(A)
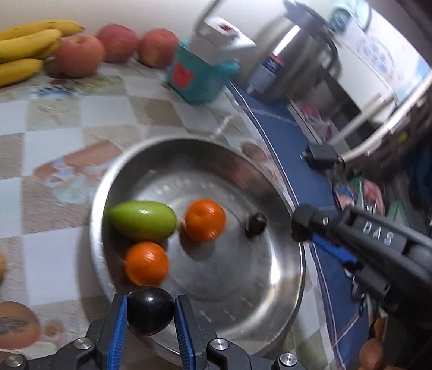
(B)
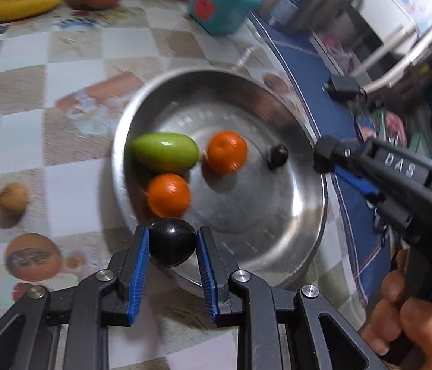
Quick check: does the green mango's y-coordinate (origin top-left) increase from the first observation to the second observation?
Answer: No.
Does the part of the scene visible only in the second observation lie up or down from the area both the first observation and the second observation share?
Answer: Down.
